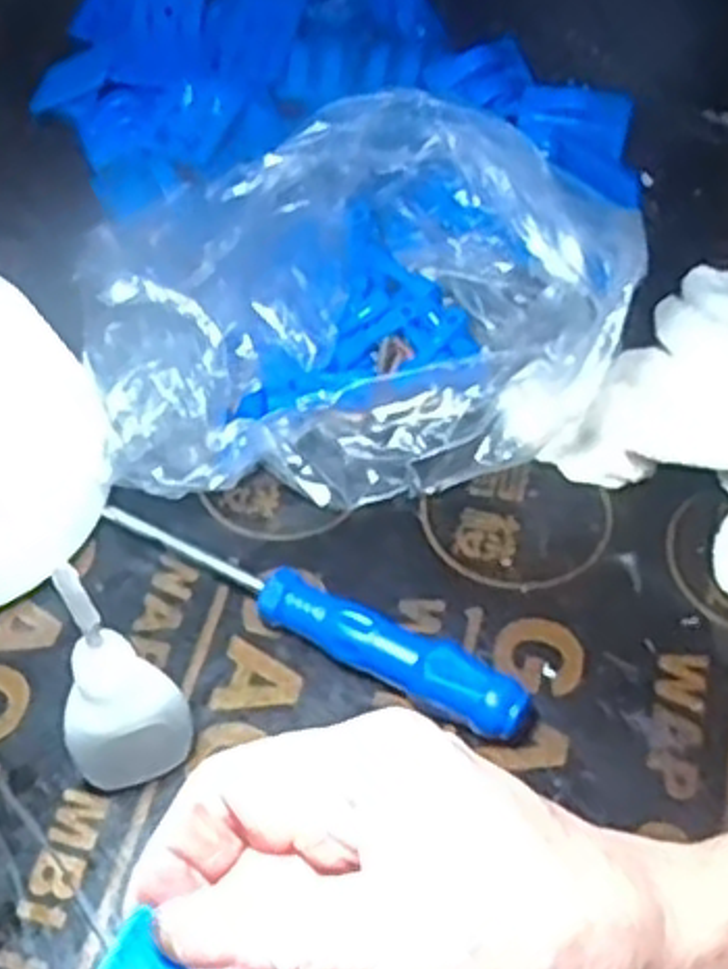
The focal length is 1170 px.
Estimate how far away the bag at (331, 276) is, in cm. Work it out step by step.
Opposite edges: (81, 269), (647, 269)
True size ≈ 20.6 cm
Size in pixels = 647 − 81 = 566 px
Distance = focal length × true size / size in pixels = 1170 × 20.6 / 566 = 42.6 cm
